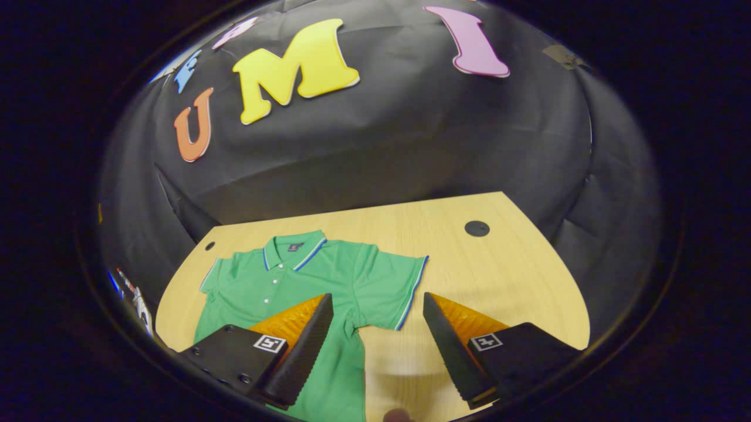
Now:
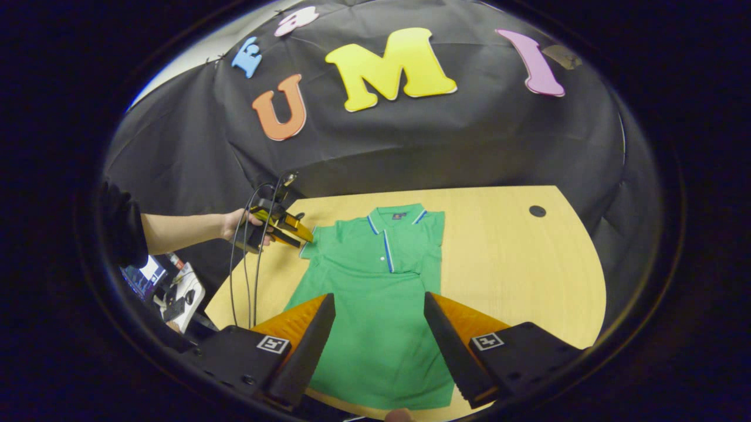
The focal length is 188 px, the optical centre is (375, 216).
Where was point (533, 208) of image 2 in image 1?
[471, 225]
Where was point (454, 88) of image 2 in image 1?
[356, 78]
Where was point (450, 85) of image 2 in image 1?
[352, 76]
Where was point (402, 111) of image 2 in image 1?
[295, 117]
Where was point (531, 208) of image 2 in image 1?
[468, 225]
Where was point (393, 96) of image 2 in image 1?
[286, 100]
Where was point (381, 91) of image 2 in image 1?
[275, 96]
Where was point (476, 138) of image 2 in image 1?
[386, 139]
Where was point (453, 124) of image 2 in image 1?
[355, 125]
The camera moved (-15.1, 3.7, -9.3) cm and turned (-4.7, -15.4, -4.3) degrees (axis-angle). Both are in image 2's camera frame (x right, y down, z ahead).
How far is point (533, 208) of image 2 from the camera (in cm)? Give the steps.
In image 1: (471, 225)
Lens distortion: too large to triangulate
Depth ≈ 40.3 cm
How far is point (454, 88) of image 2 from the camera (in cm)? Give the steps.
In image 1: (356, 78)
Lens distortion: too large to triangulate
Depth ≈ 37.1 cm
